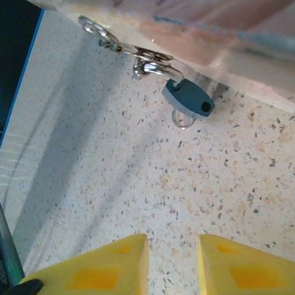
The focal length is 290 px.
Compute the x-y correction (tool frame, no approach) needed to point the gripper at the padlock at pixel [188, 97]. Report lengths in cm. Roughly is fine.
right 1 cm, then up 3 cm
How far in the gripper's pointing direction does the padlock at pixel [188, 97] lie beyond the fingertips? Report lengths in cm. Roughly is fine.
approx. 7 cm
